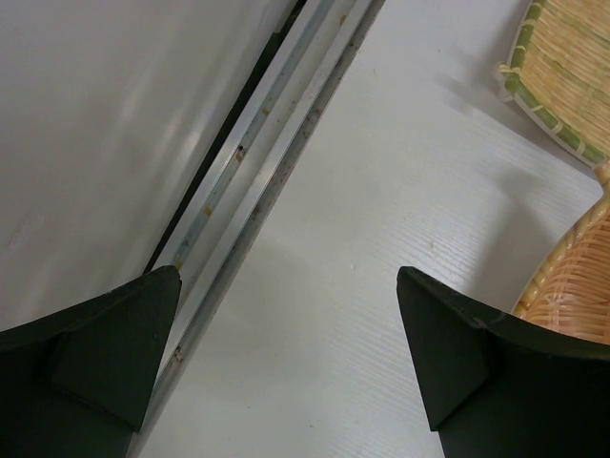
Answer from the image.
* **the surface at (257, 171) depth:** 26.6 cm.
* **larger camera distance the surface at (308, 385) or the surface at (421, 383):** The surface at (308, 385).
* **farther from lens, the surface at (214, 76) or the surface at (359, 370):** The surface at (214, 76).
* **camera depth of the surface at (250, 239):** 24.8 cm.
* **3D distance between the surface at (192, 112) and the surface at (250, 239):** 11.4 cm.
